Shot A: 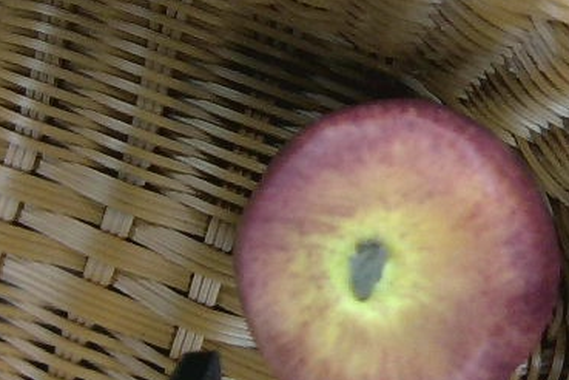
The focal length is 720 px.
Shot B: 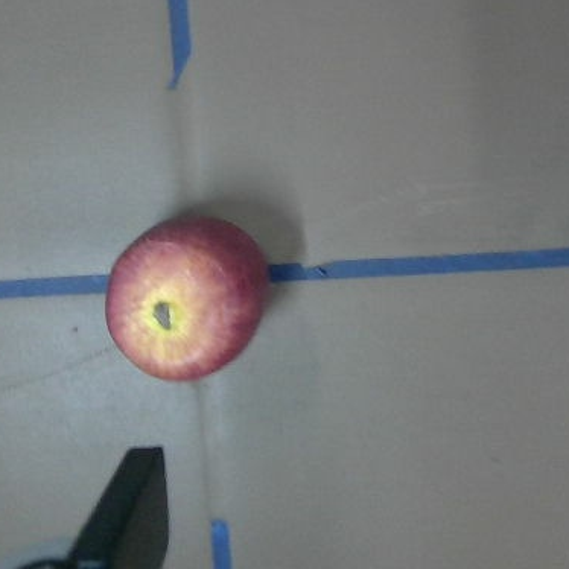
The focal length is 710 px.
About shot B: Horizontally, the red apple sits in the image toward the left.
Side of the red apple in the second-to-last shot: right.
